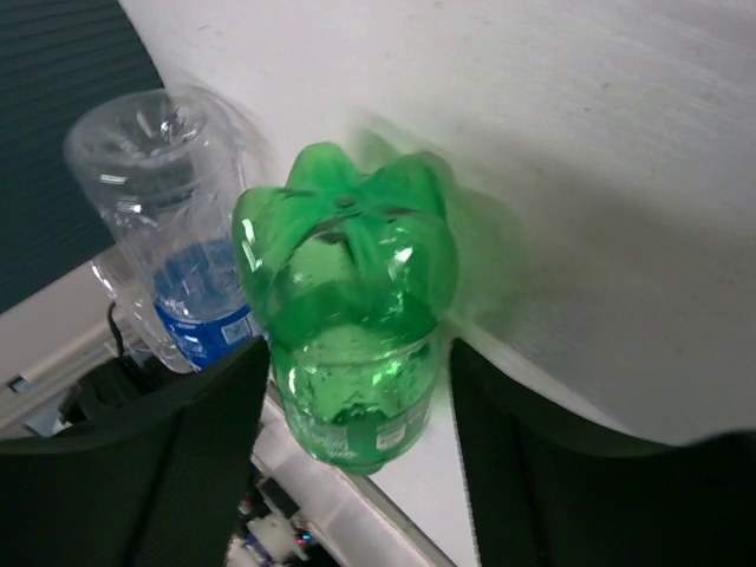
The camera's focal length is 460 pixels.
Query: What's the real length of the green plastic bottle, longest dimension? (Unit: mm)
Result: 98 mm
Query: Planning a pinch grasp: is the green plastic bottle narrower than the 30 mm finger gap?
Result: no
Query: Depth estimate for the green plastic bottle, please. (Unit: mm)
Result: 112 mm
